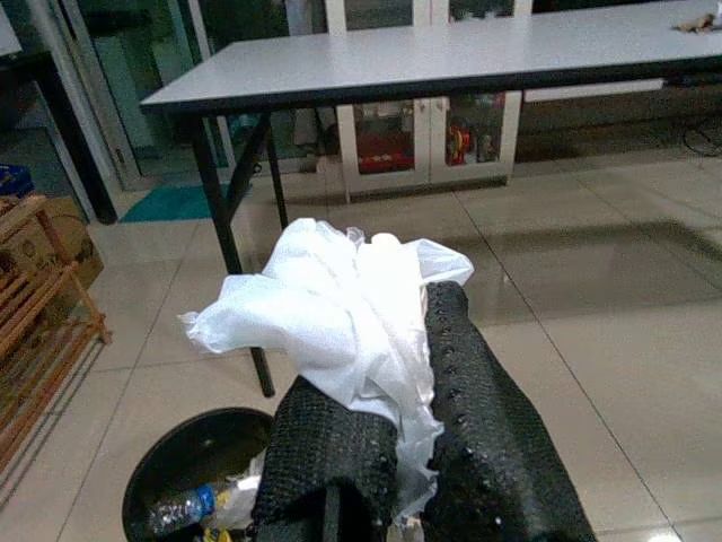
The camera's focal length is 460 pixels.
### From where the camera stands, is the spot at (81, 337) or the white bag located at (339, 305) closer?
the white bag located at (339, 305)

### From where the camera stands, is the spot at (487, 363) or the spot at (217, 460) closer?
the spot at (487, 363)

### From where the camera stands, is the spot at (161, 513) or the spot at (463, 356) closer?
the spot at (463, 356)

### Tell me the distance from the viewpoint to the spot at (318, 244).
about 3.0 inches

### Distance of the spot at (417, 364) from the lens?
about 2.5 inches

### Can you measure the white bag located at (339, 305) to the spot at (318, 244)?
about 0.6 inches

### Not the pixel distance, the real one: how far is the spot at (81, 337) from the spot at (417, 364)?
about 53.9 inches

